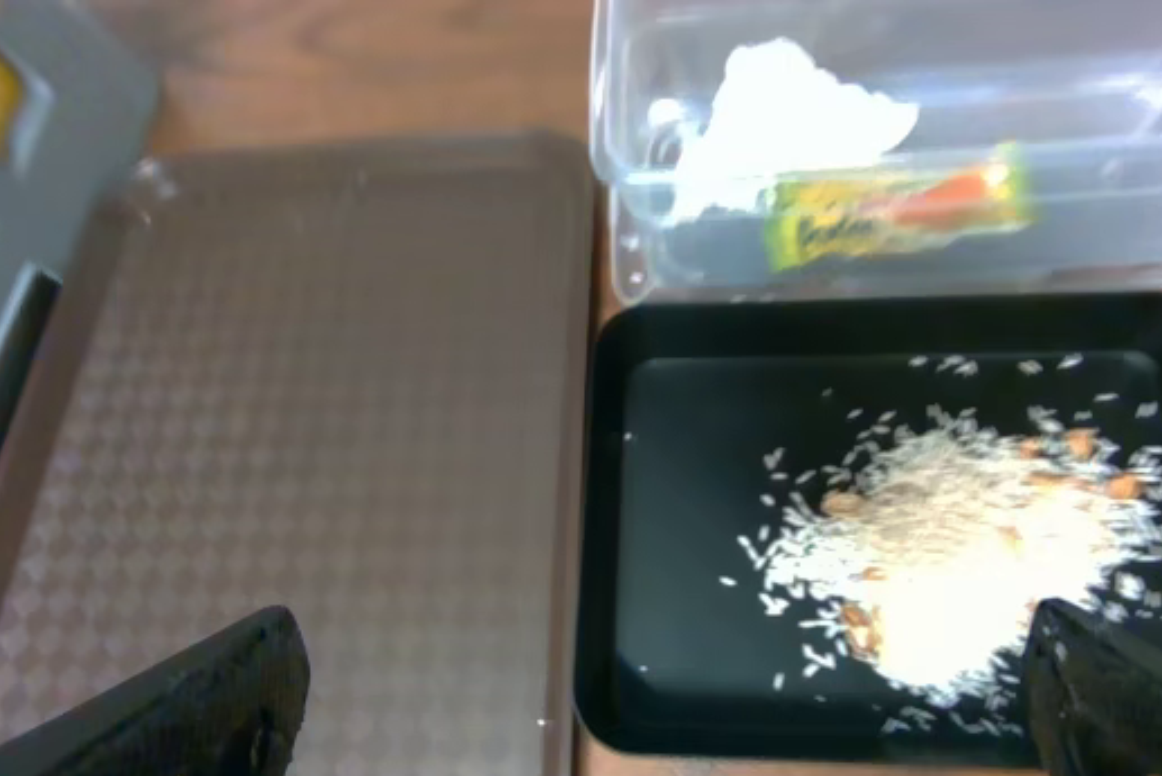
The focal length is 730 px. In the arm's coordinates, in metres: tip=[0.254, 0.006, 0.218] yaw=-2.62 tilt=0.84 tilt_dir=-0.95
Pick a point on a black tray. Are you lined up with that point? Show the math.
Black tray: pixel (729, 381)
Going straight down, the gripper lands at: (713, 702)
Gap right in the picture ≈ 0.012 m
Gap up in the picture ≈ 0.145 m
Picture right, in the arm's axes = (cos(yaw), sin(yaw)) = (cos(-2.62), sin(-2.62)) = (-0.867, -0.498)
Picture up, in the arm's axes = (-sin(yaw), cos(yaw)) = (0.498, -0.867)
Move = gap right × picture right + gap up × picture up = 0.012 × (-0.867, -0.498) + 0.145 × (0.498, -0.867) = (0.062, -0.132) m
Goal = tip + move = (0.254, 0.006) + (0.062, -0.132) = (0.316, -0.126) m
Distance to move = √(0.062² + (-0.132)²) = 0.146 m
Lined up (within 0.02 m)? 0.146 ≥ 0.02, so no
